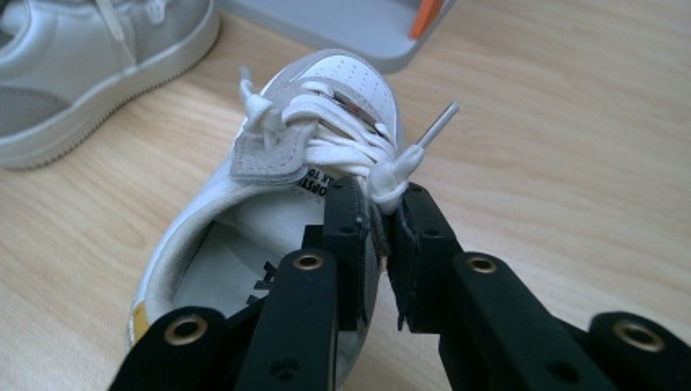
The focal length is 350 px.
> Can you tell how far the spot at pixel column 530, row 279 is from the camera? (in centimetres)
Somewhere near 16.7 centimetres.
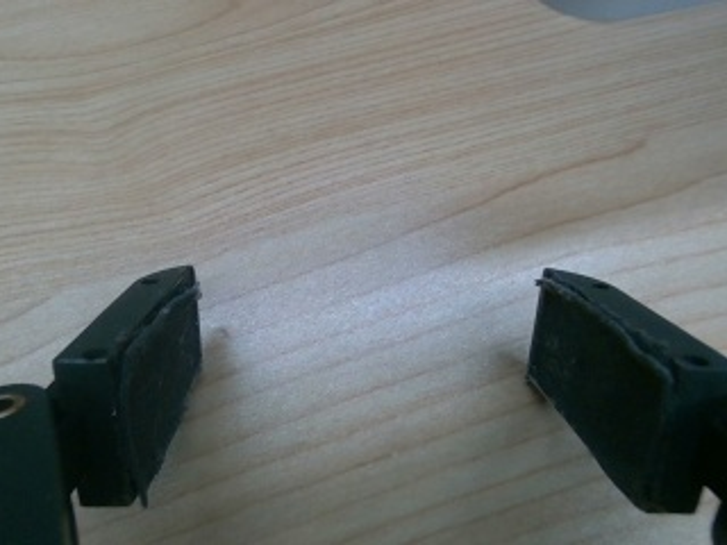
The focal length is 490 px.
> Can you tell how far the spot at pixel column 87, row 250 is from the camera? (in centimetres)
Somewhere near 11.1 centimetres.
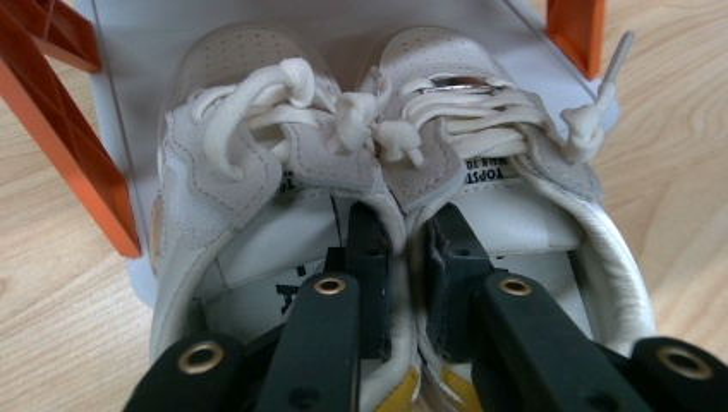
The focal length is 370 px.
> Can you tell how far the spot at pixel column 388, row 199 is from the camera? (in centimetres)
Somewhere near 8.9 centimetres.
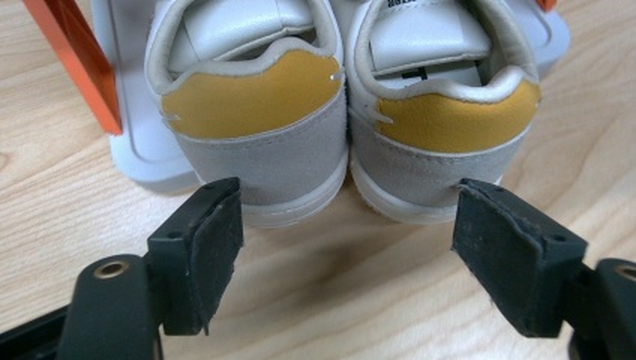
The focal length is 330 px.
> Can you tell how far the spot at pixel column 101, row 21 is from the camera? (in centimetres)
Somewhere near 17.6 centimetres.
